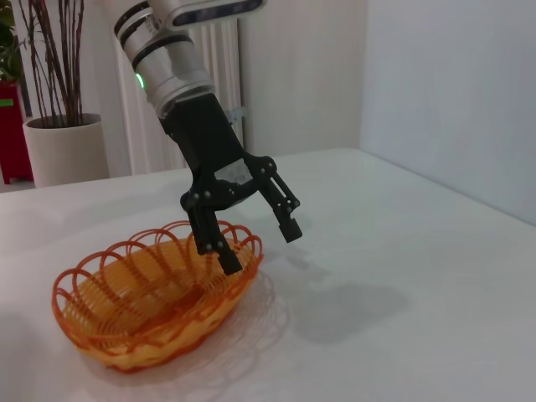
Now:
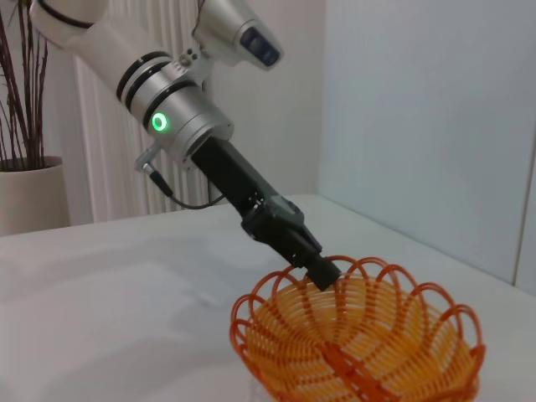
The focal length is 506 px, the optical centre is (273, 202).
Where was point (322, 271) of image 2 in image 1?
moved
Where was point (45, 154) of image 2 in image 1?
[83, 111]
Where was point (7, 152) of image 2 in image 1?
[47, 109]
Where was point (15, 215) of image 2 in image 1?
[57, 171]
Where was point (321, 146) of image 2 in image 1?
[362, 96]
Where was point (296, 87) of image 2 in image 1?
[335, 37]
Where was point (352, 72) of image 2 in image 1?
[398, 16]
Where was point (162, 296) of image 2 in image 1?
hidden
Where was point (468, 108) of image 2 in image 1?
[524, 51]
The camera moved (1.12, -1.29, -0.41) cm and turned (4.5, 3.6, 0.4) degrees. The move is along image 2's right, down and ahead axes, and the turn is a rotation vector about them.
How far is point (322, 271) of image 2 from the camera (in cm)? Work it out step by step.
In image 1: it moved, so can't triangulate
Depth ≈ 38.2 cm
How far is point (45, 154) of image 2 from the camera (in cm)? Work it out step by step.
In image 1: (83, 111)
Lens distortion: small
Without the rotation = (83, 111) rotated by (-4.5, -3.6, -0.4) degrees = (48, 151)
Shift in x = 48 - 45 = 3 px, too small to triangulate
Depth ≈ 226.2 cm
